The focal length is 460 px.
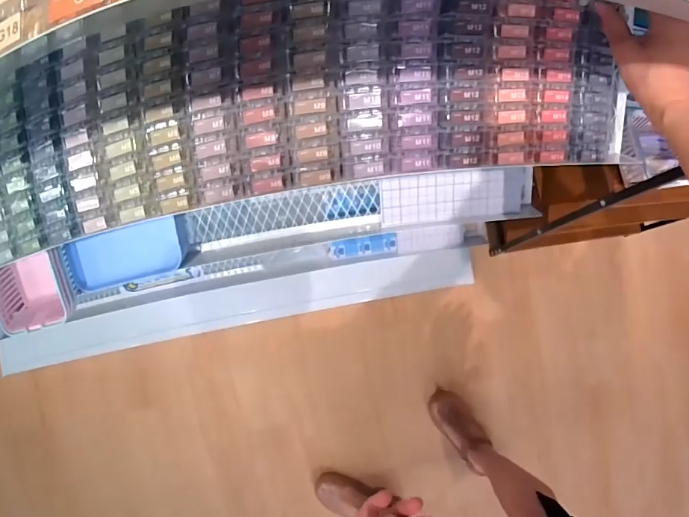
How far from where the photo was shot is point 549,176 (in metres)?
0.858

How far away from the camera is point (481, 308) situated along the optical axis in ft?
3.759

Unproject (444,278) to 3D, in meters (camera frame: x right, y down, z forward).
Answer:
(0.250, 0.052, 1.135)

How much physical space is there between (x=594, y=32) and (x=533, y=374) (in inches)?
38.94

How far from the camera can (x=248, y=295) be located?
3.727 feet

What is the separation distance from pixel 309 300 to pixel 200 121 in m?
0.783

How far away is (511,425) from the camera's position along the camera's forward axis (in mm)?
1102

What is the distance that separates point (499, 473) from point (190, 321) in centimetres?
82.2

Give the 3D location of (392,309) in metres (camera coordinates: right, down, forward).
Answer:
(0.121, 0.127, 1.139)

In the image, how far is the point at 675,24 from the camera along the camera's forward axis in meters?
0.258

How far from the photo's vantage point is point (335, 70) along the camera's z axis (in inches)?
14.25

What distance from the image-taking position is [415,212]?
2.185ft

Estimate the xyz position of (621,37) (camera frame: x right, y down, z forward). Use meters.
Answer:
(0.211, -0.196, 0.301)

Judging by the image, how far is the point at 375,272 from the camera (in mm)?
1107

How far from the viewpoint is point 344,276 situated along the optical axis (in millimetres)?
1111
